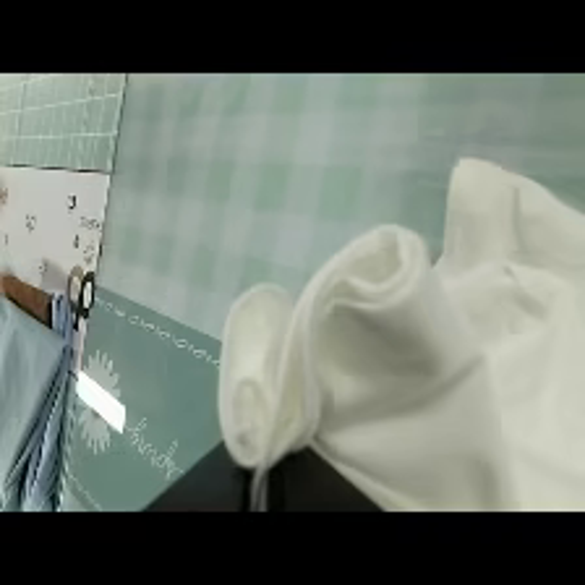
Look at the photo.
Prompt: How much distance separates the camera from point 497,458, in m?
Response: 0.281 m.

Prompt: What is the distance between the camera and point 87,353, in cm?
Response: Point 87,353 sits about 77.1 cm away.

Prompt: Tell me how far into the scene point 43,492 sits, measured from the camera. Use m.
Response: Somewhere near 0.813 m.

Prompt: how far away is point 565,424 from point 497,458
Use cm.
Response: The distance is about 3.8 cm.

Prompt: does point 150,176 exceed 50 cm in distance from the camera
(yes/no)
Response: Yes

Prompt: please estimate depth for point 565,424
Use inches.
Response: Somewhere near 11.3 in.

